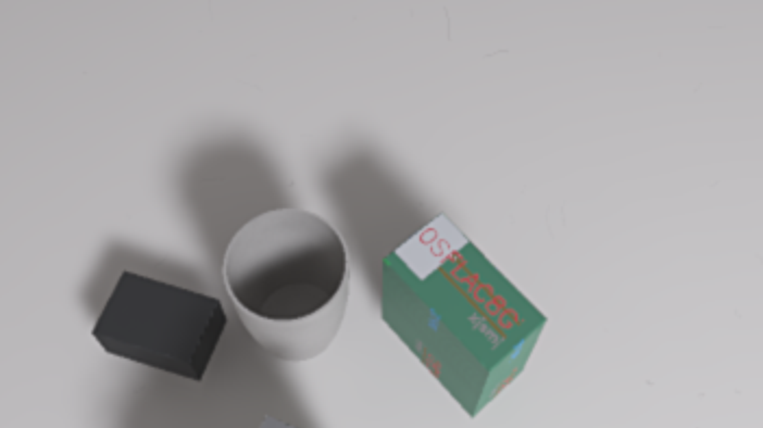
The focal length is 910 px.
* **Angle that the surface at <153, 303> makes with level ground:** 0 degrees
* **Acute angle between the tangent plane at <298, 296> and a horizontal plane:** 1 degree
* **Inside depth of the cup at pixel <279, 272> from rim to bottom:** 0.073 m
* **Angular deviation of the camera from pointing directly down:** 26 degrees
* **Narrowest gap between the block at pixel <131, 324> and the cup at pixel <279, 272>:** 0.011 m
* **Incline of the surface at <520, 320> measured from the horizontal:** 1 degree
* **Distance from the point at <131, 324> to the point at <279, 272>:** 0.074 m
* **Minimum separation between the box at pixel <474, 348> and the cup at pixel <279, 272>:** 0.015 m
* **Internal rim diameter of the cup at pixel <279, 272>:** 0.053 m
